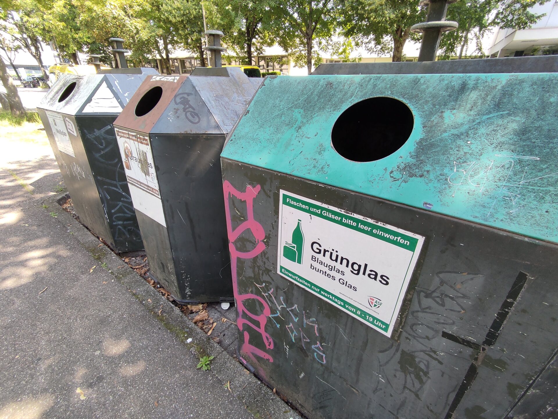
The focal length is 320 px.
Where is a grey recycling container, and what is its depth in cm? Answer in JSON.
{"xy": [183, 175], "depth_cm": 172.3}
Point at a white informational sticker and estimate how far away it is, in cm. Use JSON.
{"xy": [346, 259], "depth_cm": 102.6}
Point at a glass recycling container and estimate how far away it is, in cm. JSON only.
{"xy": [94, 150], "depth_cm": 232.3}
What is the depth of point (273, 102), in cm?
122.6
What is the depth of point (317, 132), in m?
1.072
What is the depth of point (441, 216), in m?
0.842
